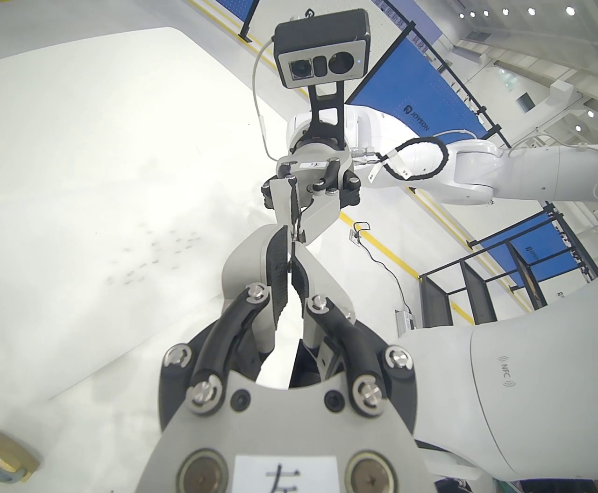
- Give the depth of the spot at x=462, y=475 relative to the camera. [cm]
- It's roughly 28.6 cm from the lens.
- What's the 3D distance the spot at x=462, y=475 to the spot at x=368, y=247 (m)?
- It's about 1.798 m.
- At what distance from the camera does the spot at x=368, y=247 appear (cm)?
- 199.6 cm, roughly.
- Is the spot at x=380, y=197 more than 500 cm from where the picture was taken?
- no
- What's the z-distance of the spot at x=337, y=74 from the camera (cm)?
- 16.2 cm.
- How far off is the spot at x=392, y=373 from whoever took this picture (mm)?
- It's roughly 68 mm from the lens.
